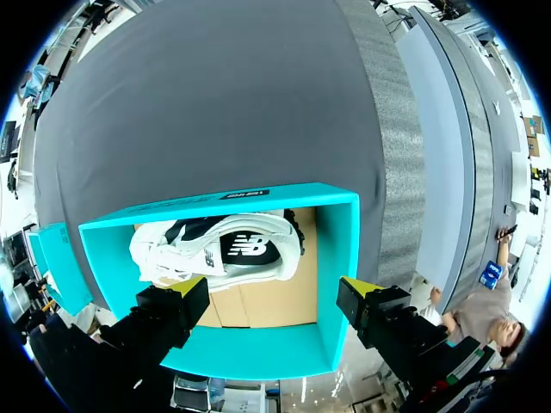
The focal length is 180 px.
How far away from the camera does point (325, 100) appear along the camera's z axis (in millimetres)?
254

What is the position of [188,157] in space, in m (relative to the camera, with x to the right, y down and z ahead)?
(-0.141, -0.087, 0.269)

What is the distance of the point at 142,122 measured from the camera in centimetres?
25.1

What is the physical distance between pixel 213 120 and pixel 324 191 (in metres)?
0.214

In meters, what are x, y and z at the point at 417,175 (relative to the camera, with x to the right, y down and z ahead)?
(0.293, -0.071, 0.284)

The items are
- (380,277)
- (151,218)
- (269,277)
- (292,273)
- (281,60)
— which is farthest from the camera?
(380,277)

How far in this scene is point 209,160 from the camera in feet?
0.890

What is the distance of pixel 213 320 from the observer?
330 millimetres

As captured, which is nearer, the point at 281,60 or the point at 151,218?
the point at 151,218

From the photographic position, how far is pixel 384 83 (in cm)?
24.4

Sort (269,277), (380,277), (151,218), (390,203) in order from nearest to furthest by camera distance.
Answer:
(151,218) → (269,277) → (390,203) → (380,277)

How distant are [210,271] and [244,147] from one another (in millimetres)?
187

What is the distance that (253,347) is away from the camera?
0.283 m

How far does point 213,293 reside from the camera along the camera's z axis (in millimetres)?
316

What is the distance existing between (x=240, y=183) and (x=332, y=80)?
0.797ft

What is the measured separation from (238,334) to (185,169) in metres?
0.342

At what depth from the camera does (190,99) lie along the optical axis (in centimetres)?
24.8

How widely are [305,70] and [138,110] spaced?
0.327 m

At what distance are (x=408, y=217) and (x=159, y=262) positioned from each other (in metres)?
0.445

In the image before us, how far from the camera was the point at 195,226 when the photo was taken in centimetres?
21.3

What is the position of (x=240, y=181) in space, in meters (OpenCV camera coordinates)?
(-0.052, -0.045, 0.279)

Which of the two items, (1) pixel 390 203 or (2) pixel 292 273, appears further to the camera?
(1) pixel 390 203

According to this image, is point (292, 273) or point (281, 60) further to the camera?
point (281, 60)
